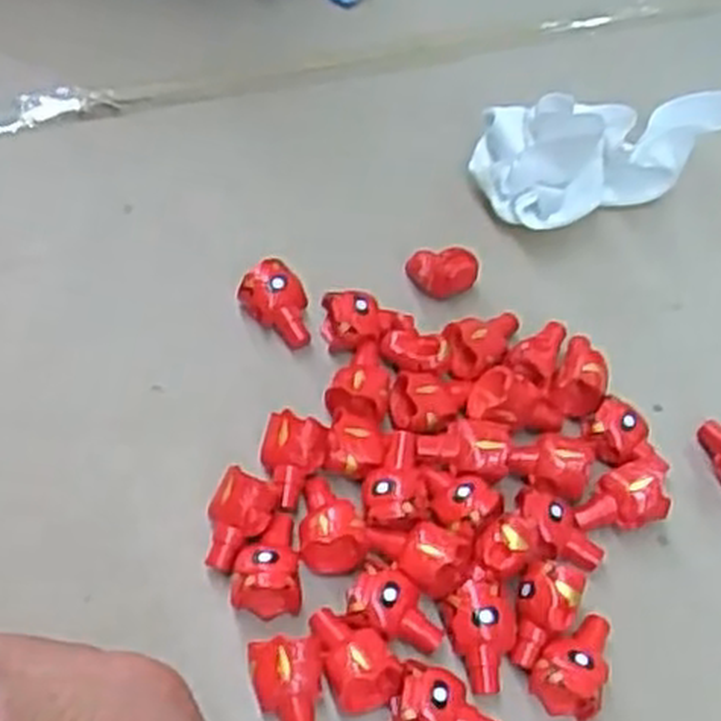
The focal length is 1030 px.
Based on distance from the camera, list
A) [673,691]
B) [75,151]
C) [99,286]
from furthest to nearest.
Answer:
[75,151] > [99,286] > [673,691]

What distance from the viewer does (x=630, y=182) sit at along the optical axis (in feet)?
1.119

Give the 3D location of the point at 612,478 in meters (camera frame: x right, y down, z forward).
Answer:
(0.066, 0.031, 0.270)

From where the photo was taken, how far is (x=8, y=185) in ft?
1.088

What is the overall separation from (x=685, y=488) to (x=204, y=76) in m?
0.212

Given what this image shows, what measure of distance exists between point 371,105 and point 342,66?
21mm

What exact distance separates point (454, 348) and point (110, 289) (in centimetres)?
10.5

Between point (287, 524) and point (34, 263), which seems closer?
point (287, 524)

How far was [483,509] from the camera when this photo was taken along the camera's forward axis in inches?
10.27

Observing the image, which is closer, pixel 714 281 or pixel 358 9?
pixel 714 281

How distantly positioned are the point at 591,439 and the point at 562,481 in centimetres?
1.6

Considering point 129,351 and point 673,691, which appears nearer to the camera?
point 673,691

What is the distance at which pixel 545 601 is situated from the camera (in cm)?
24.6

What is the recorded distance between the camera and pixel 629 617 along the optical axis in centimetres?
26.1

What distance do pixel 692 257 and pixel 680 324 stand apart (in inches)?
1.21

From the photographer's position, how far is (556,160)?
31.8cm

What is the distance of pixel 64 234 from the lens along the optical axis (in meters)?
0.321

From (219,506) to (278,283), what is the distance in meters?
0.069

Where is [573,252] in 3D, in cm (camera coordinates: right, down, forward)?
(6.8, -3.4, 33.0)

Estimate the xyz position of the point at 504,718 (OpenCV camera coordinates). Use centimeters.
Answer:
(3.4, 8.5, 24.2)

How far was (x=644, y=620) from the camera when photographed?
0.261m

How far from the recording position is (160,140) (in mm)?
346

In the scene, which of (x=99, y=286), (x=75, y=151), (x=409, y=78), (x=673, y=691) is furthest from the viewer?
(x=409, y=78)
